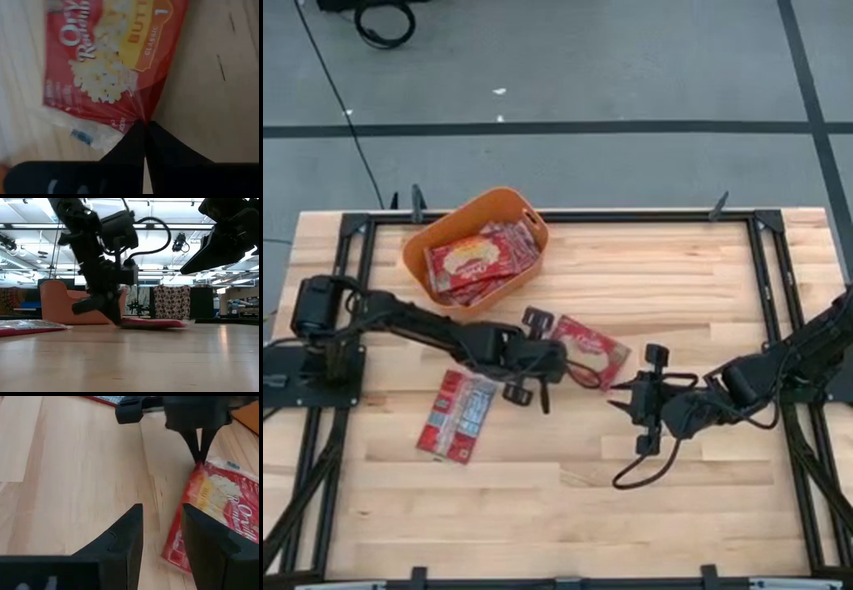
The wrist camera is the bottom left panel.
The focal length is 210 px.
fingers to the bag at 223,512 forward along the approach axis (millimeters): 112
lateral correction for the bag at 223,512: right
